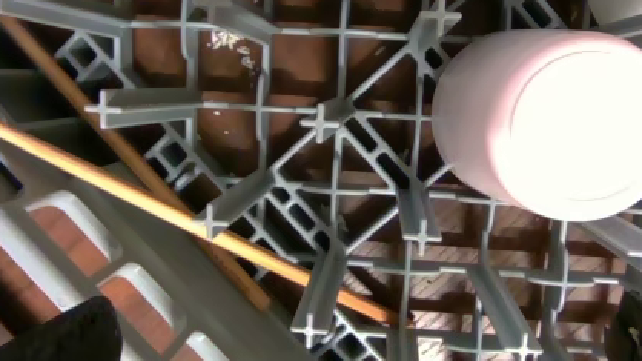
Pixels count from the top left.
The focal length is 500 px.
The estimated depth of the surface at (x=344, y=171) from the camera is 25 cm.
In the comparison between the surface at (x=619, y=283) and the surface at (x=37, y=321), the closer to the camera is the surface at (x=619, y=283).
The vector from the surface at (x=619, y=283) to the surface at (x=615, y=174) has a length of 13 cm.
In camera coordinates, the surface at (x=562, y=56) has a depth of 14 cm.
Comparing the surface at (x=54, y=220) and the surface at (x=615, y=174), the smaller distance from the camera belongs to the surface at (x=615, y=174).
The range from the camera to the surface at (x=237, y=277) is 26 cm.
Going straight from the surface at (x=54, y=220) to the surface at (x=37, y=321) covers 6 cm.
